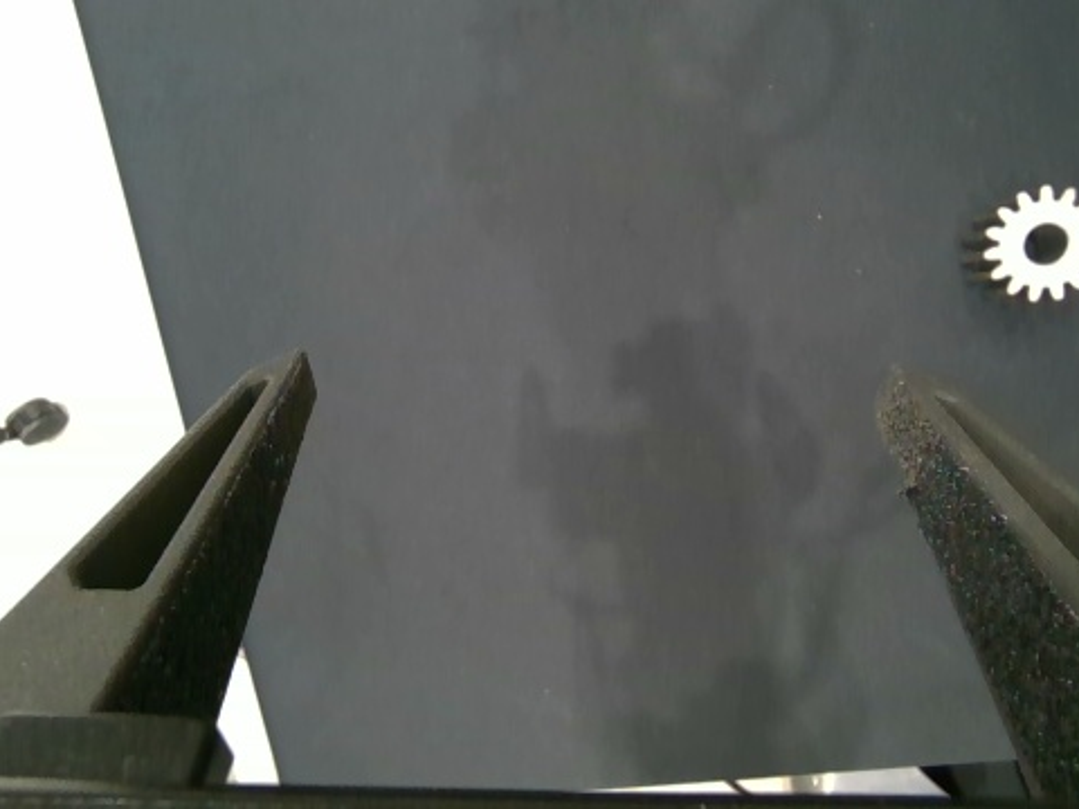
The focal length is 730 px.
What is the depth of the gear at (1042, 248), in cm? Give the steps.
Real size ≈ 4.1 cm
Edge pixels: (1019, 292), (1075, 191)
Size in pixels = √((1075 − 1019)² + (292 − 191)²) = 115 px
Depth = focal length × real size ÷ size in pixels = 730 × 4.1 ÷ 115 = 26.0 cm
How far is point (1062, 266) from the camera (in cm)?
27.4
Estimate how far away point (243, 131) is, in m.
0.35
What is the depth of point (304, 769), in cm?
39.5
